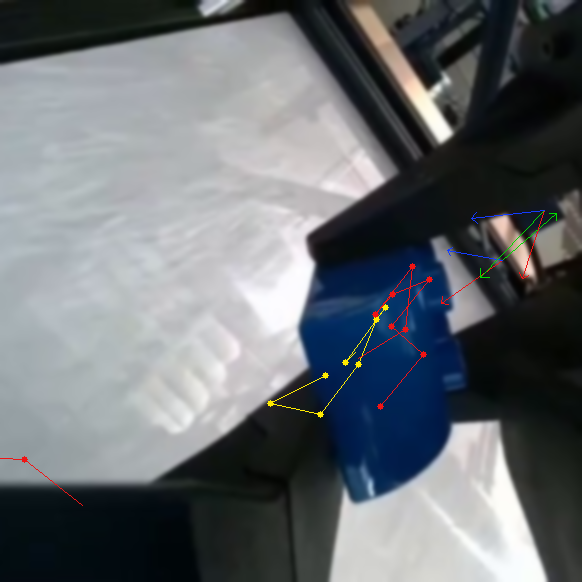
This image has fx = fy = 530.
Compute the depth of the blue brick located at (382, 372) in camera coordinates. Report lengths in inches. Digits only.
4
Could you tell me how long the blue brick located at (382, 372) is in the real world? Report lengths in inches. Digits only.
2
